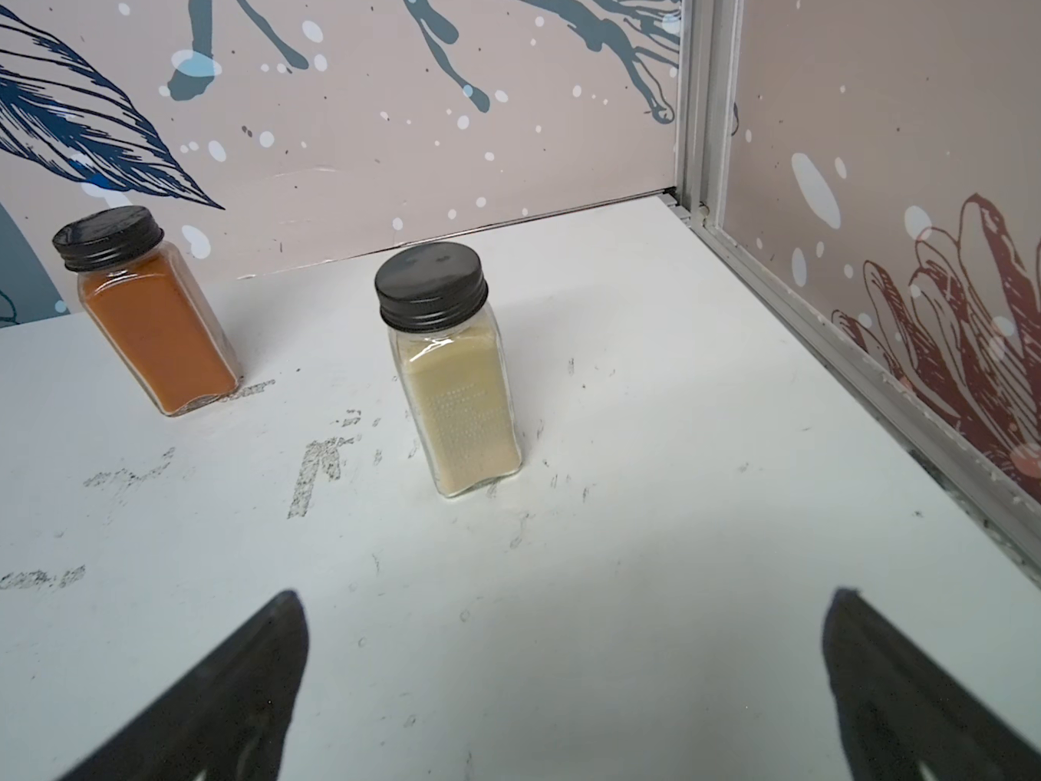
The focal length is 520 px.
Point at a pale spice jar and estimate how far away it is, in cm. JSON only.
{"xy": [439, 318], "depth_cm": 19.6}
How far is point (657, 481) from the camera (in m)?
0.25
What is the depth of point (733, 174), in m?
0.49
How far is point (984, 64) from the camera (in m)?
0.25
